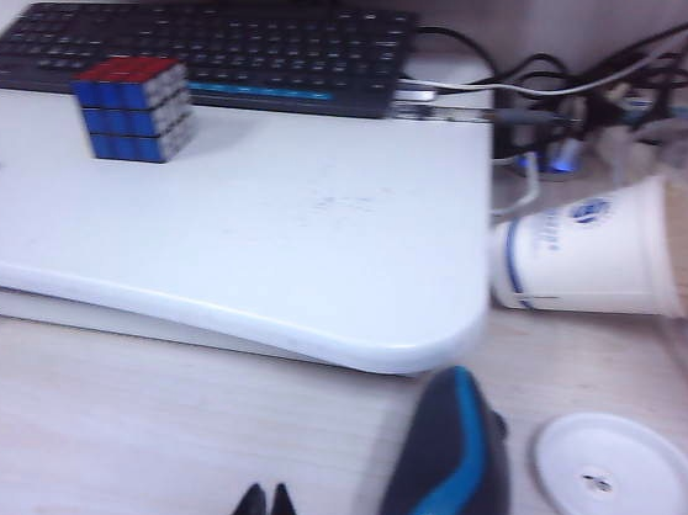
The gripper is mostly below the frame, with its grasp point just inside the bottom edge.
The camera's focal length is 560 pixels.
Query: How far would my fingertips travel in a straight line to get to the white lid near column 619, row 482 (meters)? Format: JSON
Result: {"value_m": 0.219}
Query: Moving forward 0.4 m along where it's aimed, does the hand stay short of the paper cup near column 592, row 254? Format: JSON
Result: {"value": false}
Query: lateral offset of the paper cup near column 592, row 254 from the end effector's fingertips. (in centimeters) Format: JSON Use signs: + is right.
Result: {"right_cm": 14.3}
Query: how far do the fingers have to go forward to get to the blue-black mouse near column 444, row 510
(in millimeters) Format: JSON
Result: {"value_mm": 56}
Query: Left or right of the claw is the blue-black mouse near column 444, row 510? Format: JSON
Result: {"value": "right"}
